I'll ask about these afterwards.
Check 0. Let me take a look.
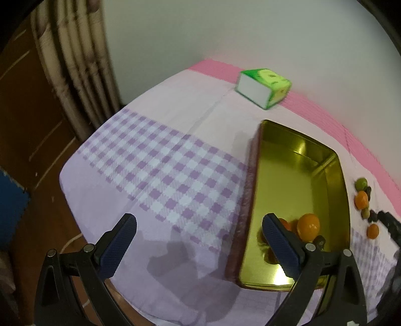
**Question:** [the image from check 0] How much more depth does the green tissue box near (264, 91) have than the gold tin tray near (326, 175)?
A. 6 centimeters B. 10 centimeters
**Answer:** A

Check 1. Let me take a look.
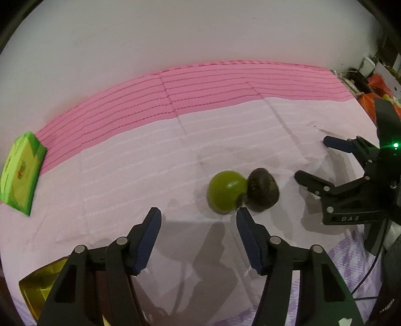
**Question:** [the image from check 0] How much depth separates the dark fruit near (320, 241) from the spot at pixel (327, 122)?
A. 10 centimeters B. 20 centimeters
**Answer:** B

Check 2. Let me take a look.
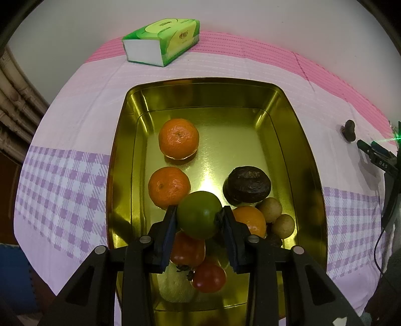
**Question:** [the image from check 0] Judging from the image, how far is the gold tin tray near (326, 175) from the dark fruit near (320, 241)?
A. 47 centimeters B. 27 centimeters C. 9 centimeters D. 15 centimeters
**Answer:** D

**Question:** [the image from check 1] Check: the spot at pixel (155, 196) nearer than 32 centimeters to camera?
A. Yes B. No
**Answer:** A

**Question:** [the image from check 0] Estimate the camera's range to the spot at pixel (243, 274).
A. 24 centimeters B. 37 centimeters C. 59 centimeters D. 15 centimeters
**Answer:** D

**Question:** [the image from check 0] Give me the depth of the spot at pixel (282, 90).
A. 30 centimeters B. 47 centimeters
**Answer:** A

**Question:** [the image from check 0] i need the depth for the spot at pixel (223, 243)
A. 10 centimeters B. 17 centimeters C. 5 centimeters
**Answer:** B

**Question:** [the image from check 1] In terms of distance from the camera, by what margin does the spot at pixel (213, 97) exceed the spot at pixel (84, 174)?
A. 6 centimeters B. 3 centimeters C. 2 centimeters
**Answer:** A

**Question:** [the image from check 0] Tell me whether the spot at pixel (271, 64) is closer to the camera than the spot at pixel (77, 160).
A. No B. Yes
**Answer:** A

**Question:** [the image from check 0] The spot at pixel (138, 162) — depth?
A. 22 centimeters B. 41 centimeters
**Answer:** A

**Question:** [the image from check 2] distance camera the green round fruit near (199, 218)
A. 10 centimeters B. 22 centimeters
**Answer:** A

